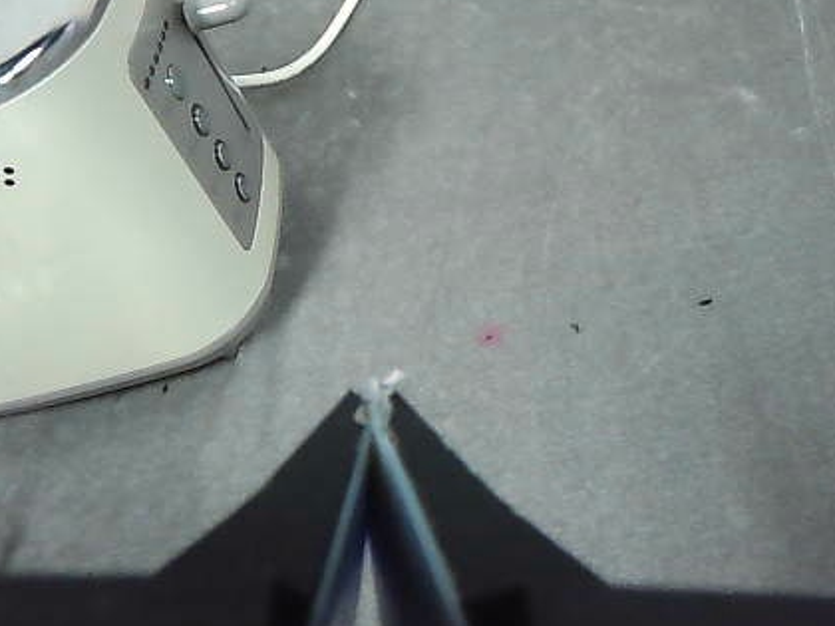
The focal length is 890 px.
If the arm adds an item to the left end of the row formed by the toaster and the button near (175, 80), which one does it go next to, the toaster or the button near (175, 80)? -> the toaster
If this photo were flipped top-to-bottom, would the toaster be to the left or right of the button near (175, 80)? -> left
